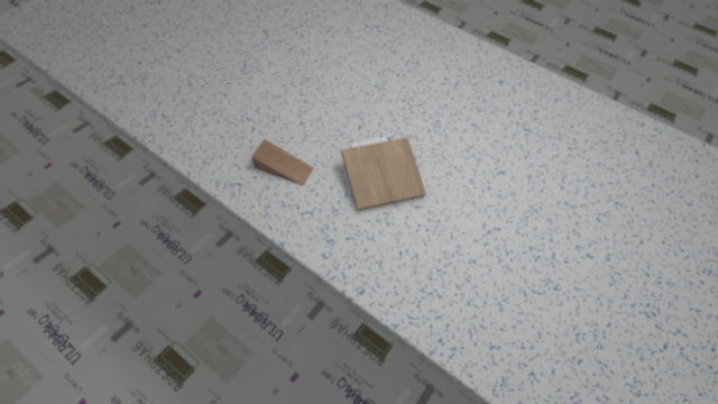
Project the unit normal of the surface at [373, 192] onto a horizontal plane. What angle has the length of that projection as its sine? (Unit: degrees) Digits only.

17

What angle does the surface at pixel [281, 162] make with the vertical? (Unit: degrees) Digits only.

71

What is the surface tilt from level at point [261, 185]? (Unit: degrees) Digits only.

0

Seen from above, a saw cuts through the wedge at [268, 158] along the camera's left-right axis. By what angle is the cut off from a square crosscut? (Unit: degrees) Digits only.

72

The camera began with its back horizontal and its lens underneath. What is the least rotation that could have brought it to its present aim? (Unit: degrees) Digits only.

35

